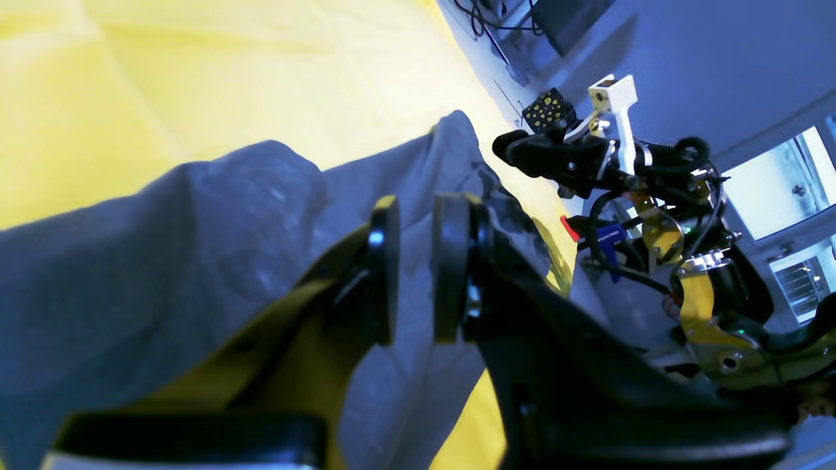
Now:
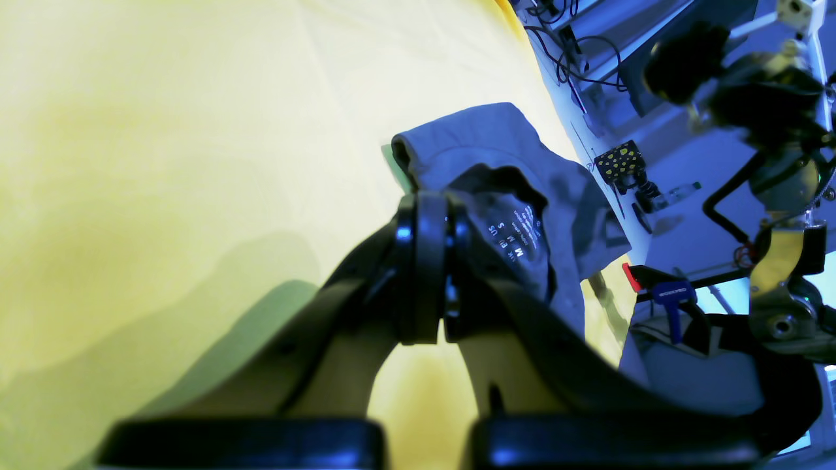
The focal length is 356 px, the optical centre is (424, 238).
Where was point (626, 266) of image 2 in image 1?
[563, 219]
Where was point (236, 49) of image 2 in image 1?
[34, 122]
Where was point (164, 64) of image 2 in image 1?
out of view
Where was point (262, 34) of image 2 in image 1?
[71, 91]
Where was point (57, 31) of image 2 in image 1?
out of view
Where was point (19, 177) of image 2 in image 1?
out of view
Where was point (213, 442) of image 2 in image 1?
on the gripper
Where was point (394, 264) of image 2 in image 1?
on the gripper
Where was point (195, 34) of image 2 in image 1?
out of view
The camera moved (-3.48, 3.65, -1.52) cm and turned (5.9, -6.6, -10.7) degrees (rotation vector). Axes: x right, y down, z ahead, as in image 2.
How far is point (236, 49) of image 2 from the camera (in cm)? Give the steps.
Same point in image 1: (34, 122)
Lens distortion: too large to triangulate
Depth by eye ≈ 17.5 cm
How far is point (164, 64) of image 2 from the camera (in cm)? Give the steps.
Same point in image 1: out of view, so can't triangulate
Depth by eye ≈ 14.6 cm
